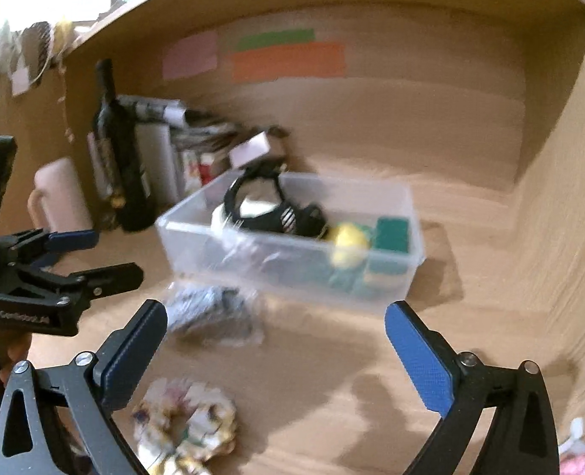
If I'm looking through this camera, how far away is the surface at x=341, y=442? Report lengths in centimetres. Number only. 13.6
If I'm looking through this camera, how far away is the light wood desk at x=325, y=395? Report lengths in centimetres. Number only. 17.0
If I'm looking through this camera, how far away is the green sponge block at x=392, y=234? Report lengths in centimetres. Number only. 23.5
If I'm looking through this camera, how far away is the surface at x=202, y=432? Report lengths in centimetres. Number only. 12.4
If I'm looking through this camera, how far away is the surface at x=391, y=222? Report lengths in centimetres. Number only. 24.4
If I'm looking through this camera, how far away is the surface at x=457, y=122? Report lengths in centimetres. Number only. 33.1
